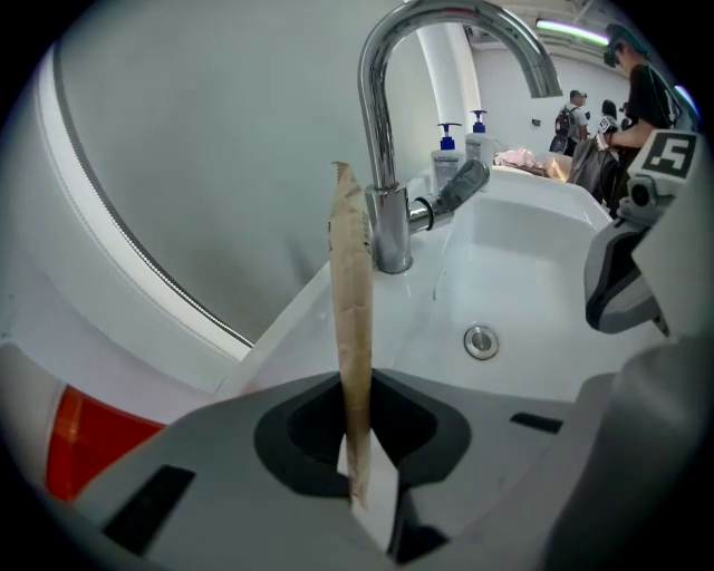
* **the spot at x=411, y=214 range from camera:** 7 inches
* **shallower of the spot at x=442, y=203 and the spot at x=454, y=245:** The spot at x=442, y=203
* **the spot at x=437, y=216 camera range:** 7 inches
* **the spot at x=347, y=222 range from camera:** 4 inches
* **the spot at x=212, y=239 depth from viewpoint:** 8 inches
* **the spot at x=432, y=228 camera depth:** 7 inches
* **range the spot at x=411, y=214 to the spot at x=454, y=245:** 6 inches
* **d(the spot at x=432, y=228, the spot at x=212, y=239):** 12 inches
